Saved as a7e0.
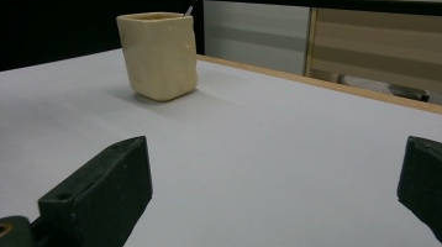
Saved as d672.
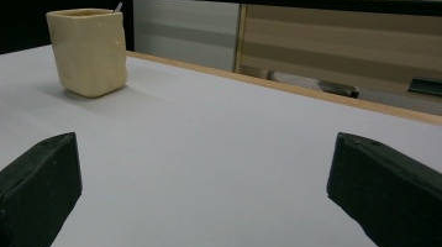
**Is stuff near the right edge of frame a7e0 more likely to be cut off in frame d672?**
no

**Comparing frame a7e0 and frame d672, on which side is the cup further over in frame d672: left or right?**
left

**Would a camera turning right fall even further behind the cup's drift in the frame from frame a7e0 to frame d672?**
yes

